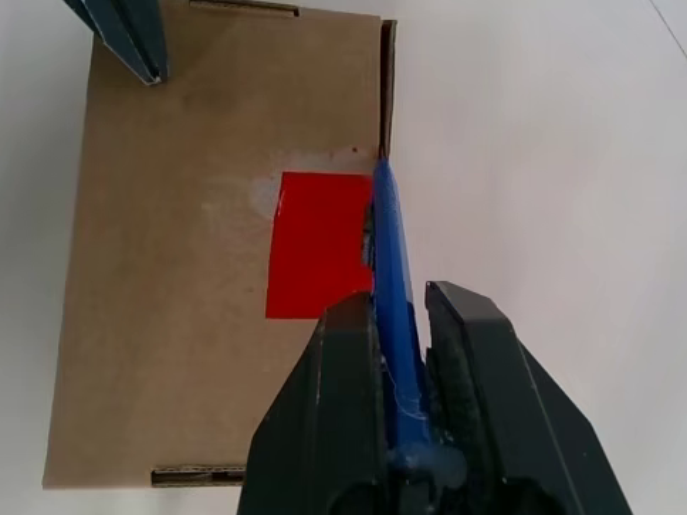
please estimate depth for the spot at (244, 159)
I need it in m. I'd say 0.138 meters.
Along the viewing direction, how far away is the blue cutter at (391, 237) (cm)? 10.0 centimeters.
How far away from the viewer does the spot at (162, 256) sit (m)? About 0.130 meters.
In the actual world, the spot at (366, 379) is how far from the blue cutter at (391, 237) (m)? The distance is about 0.039 meters.
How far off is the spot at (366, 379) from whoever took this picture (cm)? That's 6.6 centimeters.
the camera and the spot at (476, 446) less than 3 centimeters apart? No.
